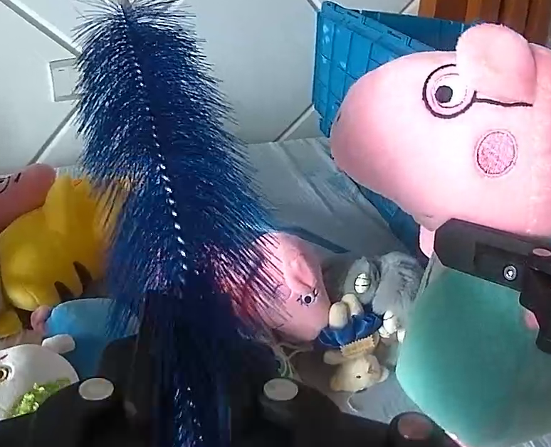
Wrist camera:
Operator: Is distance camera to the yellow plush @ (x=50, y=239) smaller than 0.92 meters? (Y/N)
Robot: Y
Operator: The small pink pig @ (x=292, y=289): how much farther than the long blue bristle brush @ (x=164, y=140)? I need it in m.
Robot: 0.300
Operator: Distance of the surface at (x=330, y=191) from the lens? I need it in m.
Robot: 0.757
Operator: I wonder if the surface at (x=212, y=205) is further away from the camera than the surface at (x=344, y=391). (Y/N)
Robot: N
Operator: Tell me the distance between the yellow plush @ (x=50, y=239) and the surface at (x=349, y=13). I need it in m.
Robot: 0.538
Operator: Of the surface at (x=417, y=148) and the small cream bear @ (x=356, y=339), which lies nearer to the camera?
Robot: surface at (x=417, y=148)
